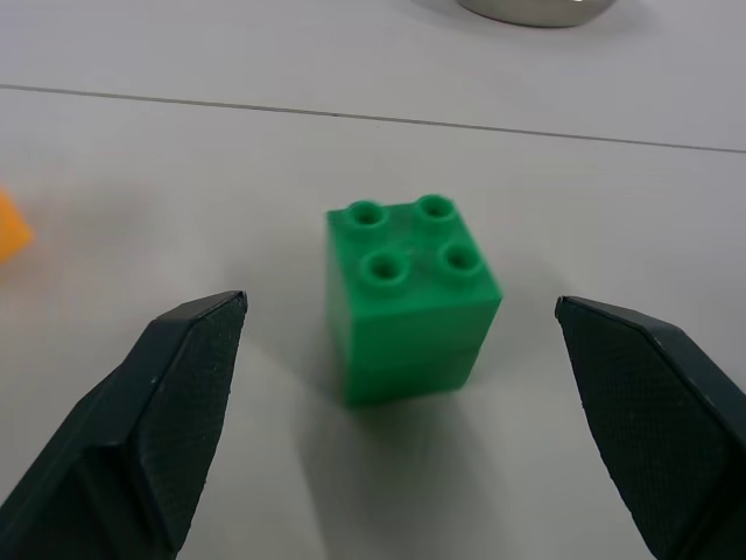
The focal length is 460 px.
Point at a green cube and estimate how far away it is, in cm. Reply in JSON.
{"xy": [410, 298], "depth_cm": 9.5}
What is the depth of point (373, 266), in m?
0.098
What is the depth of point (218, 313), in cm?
8.4
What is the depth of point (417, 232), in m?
0.108
